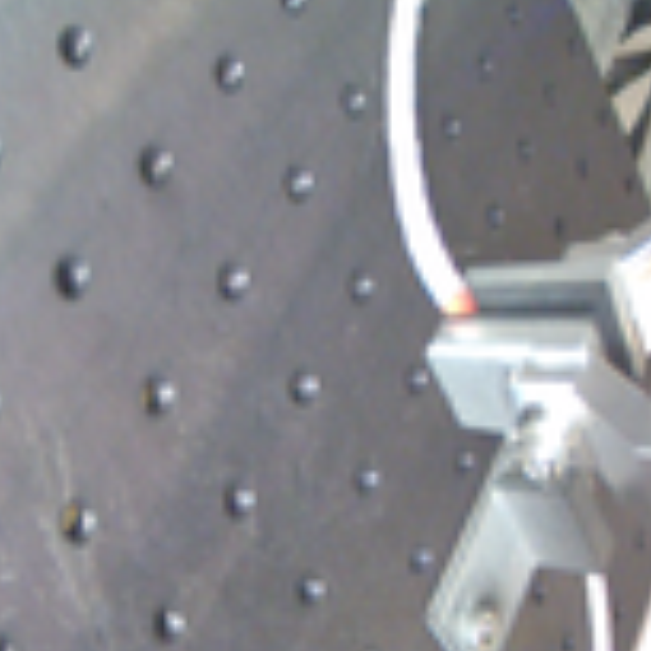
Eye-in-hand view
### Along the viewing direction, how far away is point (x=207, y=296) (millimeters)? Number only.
136

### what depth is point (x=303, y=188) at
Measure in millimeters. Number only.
154

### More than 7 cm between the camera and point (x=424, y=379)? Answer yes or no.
Yes.

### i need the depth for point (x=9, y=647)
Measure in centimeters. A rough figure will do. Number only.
11

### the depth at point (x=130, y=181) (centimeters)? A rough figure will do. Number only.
13

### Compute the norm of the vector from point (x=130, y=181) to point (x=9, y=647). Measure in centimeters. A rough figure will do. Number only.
7

